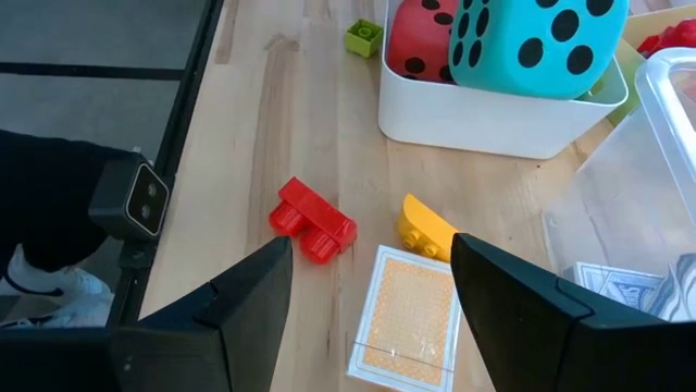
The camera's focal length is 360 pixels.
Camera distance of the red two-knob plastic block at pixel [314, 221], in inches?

The camera sees the red two-knob plastic block at pixel [314, 221] at a depth of 10.1 inches.

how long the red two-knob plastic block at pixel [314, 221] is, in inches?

The overall length of the red two-knob plastic block at pixel [314, 221] works out to 2.4 inches.

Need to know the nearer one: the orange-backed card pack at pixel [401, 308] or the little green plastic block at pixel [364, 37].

Of the orange-backed card pack at pixel [401, 308] and the little green plastic block at pixel [364, 37], the shallower in depth is the orange-backed card pack.

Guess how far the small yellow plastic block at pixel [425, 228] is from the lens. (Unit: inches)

From where the picture was taken, the small yellow plastic block at pixel [425, 228] is about 10.3 inches away.

